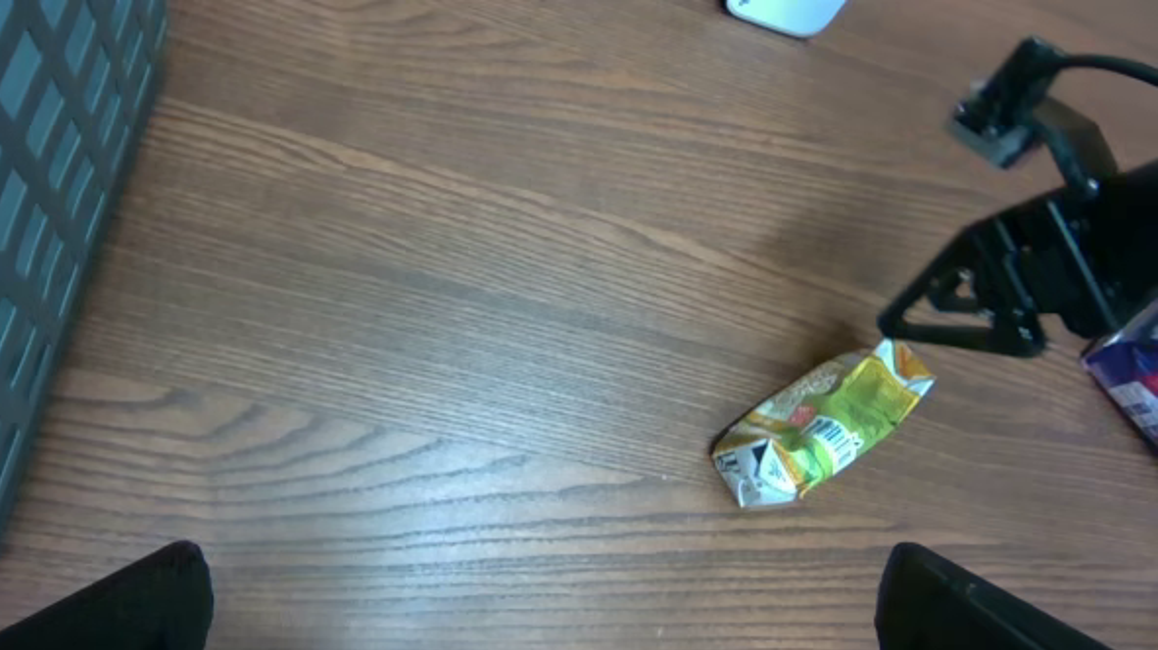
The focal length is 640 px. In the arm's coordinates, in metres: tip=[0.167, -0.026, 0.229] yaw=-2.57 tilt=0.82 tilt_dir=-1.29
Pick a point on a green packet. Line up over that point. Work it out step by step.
Green packet: pixel (794, 441)
Spot straight below the gripper: (389, 566)
Offset right in the picture ~ 0.206 m
Offset up in the picture ~ 0.065 m
Picture right, in the arm's axes = (cos(yaw), sin(yaw)) = (cos(-2.57), sin(-2.57)) = (-0.841, -0.541)
Picture up, in the arm's axes = (-sin(yaw), cos(yaw)) = (0.541, -0.841)
Move = offset right * picture right + offset up * picture up = 0.206 * (-0.841, -0.541) + 0.065 * (0.541, -0.841) = (-0.138, -0.166) m
New position = tip + move = (0.167, -0.026) + (-0.138, -0.166) = (0.029, -0.192) m
Distance to move = sqrt((-0.138)**2 + (-0.166)**2) = 0.216 m
Lined up before the move (within 0.02 m)? 0.216 >= 0.02, so no
